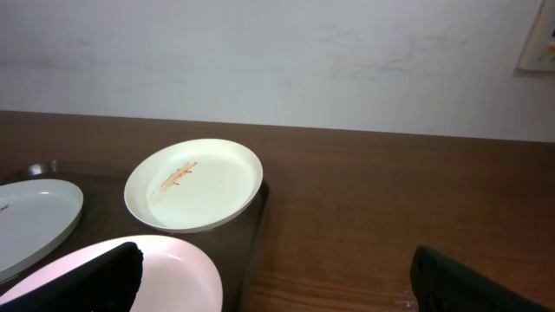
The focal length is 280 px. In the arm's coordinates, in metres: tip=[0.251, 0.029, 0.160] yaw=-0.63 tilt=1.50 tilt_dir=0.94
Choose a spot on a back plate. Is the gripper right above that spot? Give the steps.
Back plate: pixel (194, 184)
Spot straight below the gripper: below the image
Gap right in the image ≈ -0.121 m
Gap up in the image ≈ 0.271 m
Image right, in the arm's axes = (cos(yaw), sin(yaw)) = (cos(-0.63), sin(-0.63)) = (0.808, -0.589)
Image up, in the arm's axes = (-sin(yaw), cos(yaw)) = (0.589, 0.808)
Move = gap right × image right + gap up × image up = -0.121 × (0.808, -0.589) + 0.271 × (0.589, 0.808) = (0.062, 0.290) m
Target = tip + move = (0.251, 0.029) + (0.062, 0.290) = (0.313, 0.319) m
Distance to move = √(0.062² + 0.290²) = 0.297 m
Lined up (within 0.02 m)? 0.297 ≥ 0.02, so no
